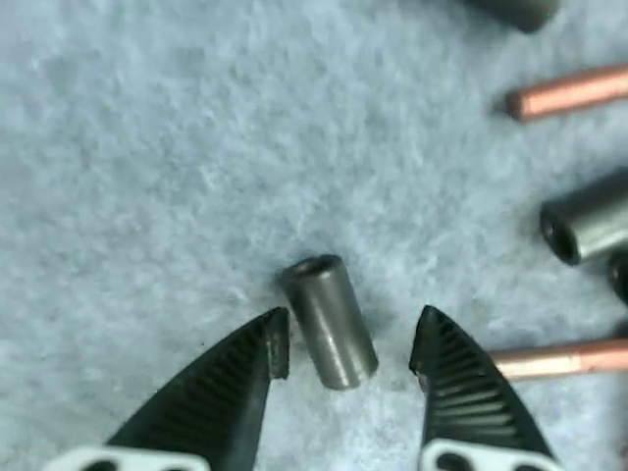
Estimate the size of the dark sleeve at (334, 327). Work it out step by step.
Actual span ≈ 3.7 cm
Endpoints: (306, 259), (358, 384)
Span in pixels = √((358 − 306)² + (384 − 259)²) = 135 px
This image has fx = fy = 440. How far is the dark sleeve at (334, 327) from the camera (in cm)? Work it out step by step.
Distance from the camera = focal length × actual span ÷ span in pixels = 440 × 3.7 ÷ 135 = 12.1 cm
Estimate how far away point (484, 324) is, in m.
0.139
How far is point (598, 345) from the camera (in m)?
0.139
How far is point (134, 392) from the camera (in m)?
0.135
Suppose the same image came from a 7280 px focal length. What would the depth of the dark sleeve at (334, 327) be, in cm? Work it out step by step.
Distance from the camera = focal length × actual span ÷ span in pixels = 7280 × 3.7 ÷ 135 = 199.5 cm
